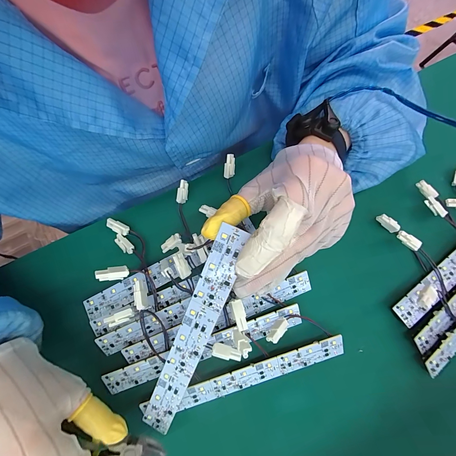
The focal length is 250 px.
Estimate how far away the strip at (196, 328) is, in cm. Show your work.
Edges: (237, 228), (156, 430)
True span ≈ 16.5 cm
Span in pixels = √((237 - 156)² + (430 - 228)²) = 218 px
Depth = focal length · true span / span in pixels = 250 · 16.5 / 218 = 18.9 cm
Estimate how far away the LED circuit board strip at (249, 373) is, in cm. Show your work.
Edges: (182, 400), (343, 343)
True span ≈ 15.7 cm
Span in pixels = √((343 - 182)² + (400 - 343)²) = 171 px
Depth = focal length · true span / span in pixels = 250 · 15.7 / 171 = 23.0 cm
